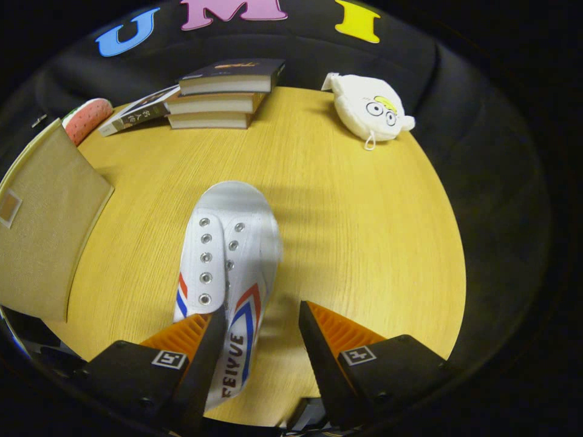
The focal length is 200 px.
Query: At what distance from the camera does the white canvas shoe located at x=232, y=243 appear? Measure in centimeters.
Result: 16.3 cm
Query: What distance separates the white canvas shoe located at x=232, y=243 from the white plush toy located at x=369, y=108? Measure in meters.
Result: 0.336 m
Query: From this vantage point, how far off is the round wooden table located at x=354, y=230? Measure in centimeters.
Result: 23.2 cm
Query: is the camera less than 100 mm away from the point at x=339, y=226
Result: nope
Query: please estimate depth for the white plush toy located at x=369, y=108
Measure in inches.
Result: 11.1 in
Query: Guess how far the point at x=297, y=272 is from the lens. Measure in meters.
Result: 0.200 m
